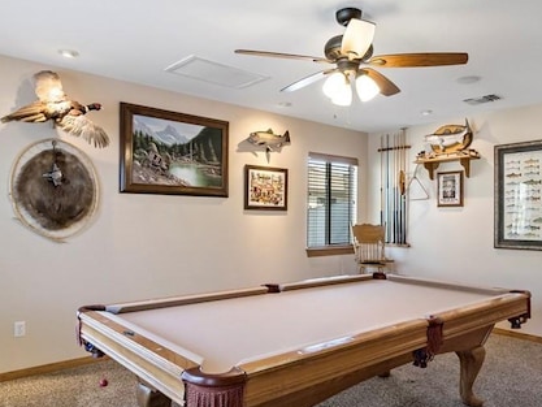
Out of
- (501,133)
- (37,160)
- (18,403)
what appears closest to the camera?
(18,403)

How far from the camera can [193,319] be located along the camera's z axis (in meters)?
2.15

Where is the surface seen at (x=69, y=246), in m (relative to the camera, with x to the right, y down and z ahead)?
(-1.62, 0.35, 3.77)

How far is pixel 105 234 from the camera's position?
393 centimetres

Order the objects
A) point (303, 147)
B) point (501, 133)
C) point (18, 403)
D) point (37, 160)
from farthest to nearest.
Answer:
point (303, 147), point (501, 133), point (37, 160), point (18, 403)

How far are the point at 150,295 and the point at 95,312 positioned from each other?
6.43 feet

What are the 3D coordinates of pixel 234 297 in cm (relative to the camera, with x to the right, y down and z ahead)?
(-21, 56, 266)

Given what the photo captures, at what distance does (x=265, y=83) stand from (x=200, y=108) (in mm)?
856

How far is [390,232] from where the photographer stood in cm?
558

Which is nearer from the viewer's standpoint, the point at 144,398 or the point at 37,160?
the point at 144,398

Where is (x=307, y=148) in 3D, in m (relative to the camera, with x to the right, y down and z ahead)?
(0.46, -0.66, 5.31)

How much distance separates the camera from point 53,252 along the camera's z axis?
371cm

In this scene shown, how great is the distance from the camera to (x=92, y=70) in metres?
3.82

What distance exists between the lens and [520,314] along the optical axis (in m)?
2.51

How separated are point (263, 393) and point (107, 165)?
10.1ft

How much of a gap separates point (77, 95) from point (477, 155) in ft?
12.9

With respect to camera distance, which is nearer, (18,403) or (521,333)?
(18,403)

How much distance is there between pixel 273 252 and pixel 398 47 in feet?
8.96

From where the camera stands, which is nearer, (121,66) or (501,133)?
(121,66)

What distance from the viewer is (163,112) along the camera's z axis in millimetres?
4238

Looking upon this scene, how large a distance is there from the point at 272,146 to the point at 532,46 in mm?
2786

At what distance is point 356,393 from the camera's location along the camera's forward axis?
9.75 ft

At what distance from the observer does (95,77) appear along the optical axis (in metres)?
3.91
